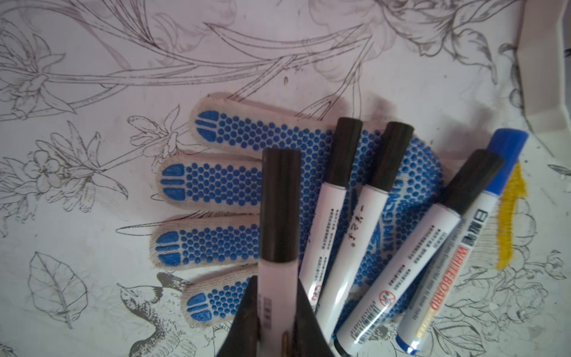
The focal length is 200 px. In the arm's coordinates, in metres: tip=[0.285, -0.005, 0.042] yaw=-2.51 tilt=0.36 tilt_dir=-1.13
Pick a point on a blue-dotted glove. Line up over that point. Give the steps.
Blue-dotted glove: at (222, 185)
Spot straight below the gripper: (272, 290)
Error right in the picture ≈ -0.026 m
Error up in the picture ≈ 0.042 m
Picture right, in the arm's axes = (cos(yaw), sin(yaw)) = (cos(-2.51), sin(-2.51)) = (-0.807, -0.590)
Picture up, in the arm's axes = (-sin(yaw), cos(yaw)) = (0.590, -0.807)
Move = error right · picture right + error up · picture up = -0.026 · (-0.807, -0.590) + 0.042 · (0.590, -0.807) = (0.046, -0.019) m
New position = tip + move = (0.285, -0.005) + (0.046, -0.019) = (0.331, -0.024) m
Length of the move = √(0.046² + (-0.019)²) = 0.050 m
Lined up before the move (within 0.02 m)? 0.050 ≥ 0.02, so no
